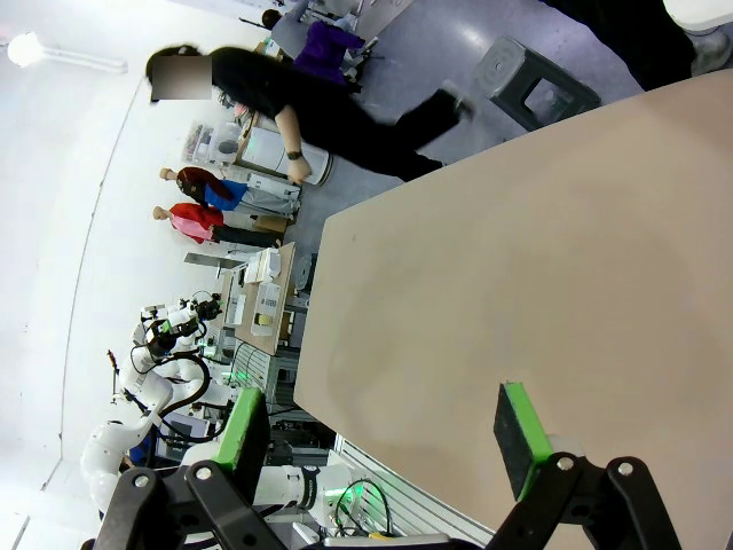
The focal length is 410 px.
Between point (443, 212) and point (647, 112), the one that lies farther from the camera is point (443, 212).
The range from the camera to point (85, 224) is 423 cm.
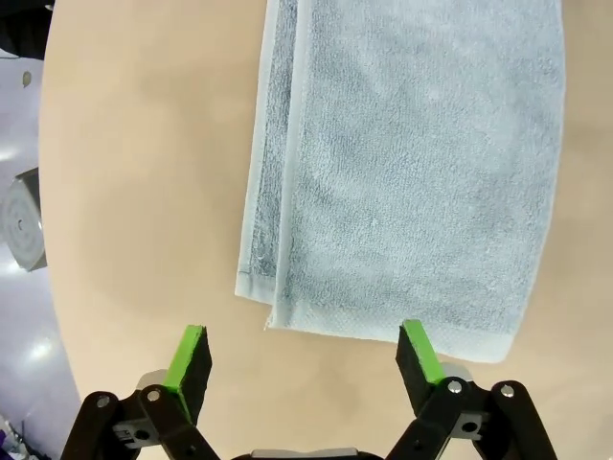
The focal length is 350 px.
Between point (109, 86) and point (88, 275), the one that lies farther from the camera is point (88, 275).
The range from the camera to point (46, 168) is 22 cm.
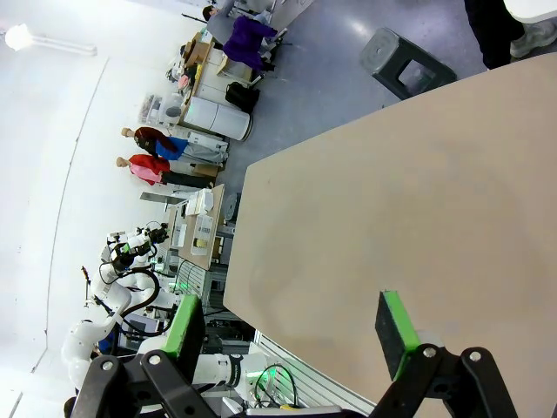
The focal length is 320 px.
Between point (499, 197) and point (65, 204), the one that lies farther from the camera is point (65, 204).
The range from the camera to point (66, 57) is 417 cm.
